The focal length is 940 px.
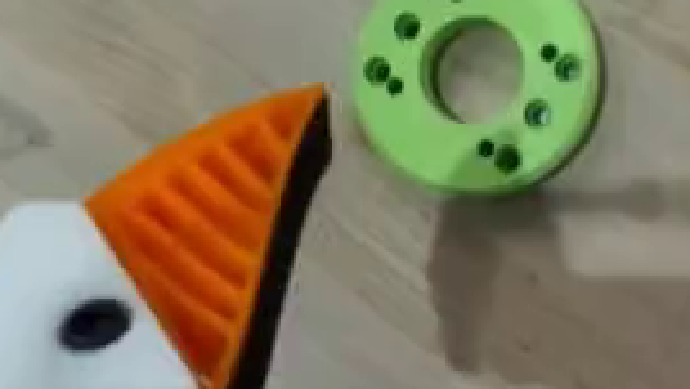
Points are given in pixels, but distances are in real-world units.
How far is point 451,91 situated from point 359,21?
0.154 ft

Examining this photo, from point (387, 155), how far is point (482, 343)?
3.03 inches

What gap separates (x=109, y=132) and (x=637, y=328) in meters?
0.219

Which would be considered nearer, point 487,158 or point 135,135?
point 487,158

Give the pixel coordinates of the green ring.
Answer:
(475,70)

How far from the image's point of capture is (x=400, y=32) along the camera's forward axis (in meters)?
0.341

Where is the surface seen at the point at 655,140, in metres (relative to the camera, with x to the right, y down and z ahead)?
(0.111, -0.019, 0.327)

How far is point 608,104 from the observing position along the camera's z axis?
332 millimetres

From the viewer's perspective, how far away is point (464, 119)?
1.135 ft

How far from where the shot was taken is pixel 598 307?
0.334 m

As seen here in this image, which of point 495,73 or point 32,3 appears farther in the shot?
point 32,3

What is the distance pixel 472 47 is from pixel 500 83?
0.058ft

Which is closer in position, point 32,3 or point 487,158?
point 487,158

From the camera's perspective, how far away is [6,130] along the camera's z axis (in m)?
0.412

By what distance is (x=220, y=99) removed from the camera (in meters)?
0.382

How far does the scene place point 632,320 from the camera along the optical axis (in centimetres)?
33.0

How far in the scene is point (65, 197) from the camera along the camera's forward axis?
1.326 ft

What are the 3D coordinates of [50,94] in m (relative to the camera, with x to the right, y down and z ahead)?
(-0.117, -0.042, 0.406)
